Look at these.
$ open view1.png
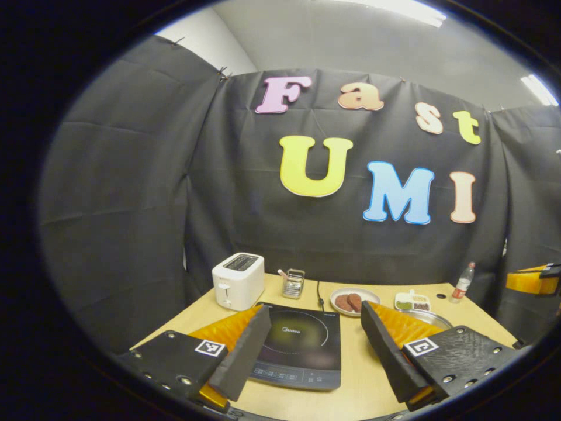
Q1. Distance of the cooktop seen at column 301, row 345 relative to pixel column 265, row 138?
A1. around 1.000 m

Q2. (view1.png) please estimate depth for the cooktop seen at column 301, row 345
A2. around 0.366 m

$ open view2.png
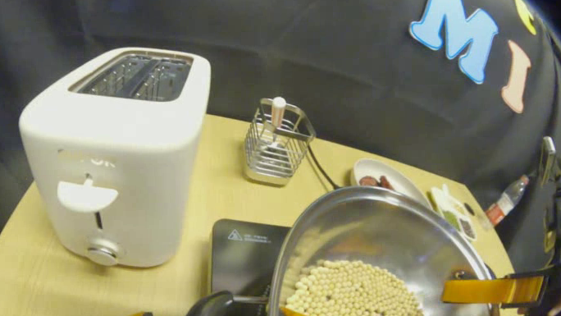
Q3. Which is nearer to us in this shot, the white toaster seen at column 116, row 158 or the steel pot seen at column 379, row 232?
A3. the white toaster

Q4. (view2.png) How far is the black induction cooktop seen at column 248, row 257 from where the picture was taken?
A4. around 0.218 m

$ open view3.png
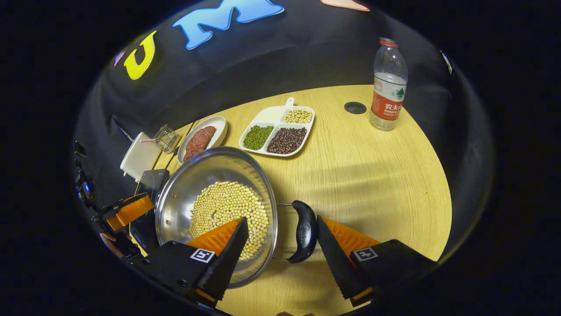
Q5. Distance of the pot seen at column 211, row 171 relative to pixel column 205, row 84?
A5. around 0.412 m

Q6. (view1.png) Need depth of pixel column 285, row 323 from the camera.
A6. around 0.468 m

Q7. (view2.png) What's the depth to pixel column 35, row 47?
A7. around 0.308 m

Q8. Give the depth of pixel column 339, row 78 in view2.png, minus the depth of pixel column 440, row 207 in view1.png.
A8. -0.158 m

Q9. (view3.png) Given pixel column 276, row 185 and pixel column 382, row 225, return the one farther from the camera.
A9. pixel column 276, row 185

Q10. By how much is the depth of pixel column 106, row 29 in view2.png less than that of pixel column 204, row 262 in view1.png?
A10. 0.666 m

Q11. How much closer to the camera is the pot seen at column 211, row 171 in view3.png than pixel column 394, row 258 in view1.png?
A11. 0.526 m

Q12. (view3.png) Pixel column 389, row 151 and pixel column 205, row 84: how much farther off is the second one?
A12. around 0.207 m

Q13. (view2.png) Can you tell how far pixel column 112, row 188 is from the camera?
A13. around 0.137 m

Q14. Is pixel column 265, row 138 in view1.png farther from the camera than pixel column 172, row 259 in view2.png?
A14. yep

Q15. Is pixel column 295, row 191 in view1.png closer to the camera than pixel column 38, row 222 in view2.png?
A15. nope

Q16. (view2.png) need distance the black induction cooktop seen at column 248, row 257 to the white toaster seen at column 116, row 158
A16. around 0.152 m

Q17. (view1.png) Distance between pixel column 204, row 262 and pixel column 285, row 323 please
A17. around 0.730 m

